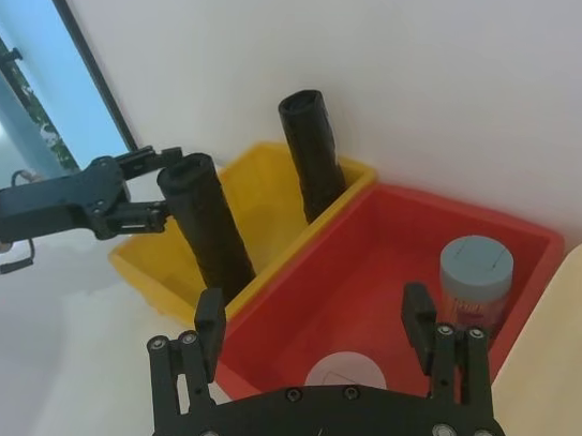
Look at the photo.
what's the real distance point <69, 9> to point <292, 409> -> 31.3 inches.
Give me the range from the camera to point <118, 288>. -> 19.1 inches.
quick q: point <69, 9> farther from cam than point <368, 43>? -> Yep.
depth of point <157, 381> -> 5.3 inches.
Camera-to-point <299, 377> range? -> 13.9 inches.
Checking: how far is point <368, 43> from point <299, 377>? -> 11.5 inches.
